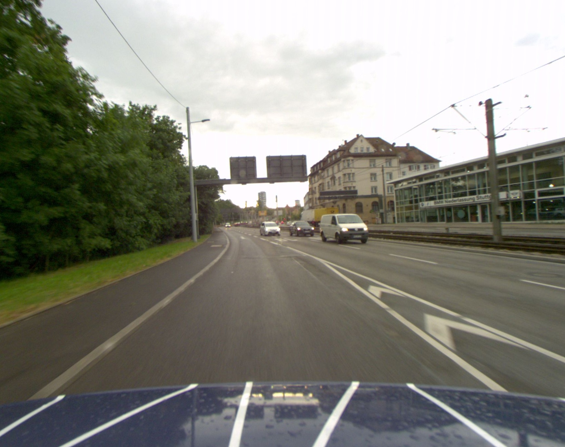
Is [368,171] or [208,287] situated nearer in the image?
[208,287]

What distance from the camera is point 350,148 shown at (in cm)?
7755

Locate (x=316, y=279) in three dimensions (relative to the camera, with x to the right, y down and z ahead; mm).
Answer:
(874, 1535, 8716)

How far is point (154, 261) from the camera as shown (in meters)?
12.2

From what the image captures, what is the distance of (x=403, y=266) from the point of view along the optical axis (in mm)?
10989

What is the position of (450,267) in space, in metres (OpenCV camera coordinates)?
(5.21, 1.38, 10.52)

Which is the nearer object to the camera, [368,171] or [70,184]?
[70,184]

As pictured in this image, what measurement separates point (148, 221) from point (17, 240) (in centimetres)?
991

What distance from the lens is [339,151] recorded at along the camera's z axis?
8180cm

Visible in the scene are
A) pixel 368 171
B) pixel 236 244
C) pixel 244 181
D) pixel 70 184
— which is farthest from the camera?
pixel 368 171

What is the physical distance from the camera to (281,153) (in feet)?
105

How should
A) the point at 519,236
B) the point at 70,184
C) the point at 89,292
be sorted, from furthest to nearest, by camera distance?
the point at 519,236 > the point at 70,184 > the point at 89,292

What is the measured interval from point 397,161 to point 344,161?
13155mm

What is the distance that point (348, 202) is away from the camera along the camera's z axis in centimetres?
7724

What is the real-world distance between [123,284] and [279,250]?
981 cm

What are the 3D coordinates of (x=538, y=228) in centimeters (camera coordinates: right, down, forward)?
(2141, 44, 2904)

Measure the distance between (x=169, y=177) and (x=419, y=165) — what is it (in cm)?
7165

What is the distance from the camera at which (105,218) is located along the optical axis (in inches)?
590

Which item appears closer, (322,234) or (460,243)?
(460,243)

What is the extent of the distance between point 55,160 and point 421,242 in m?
18.3

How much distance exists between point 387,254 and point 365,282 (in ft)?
21.1

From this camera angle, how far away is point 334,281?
336 inches

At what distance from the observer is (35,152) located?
387 inches
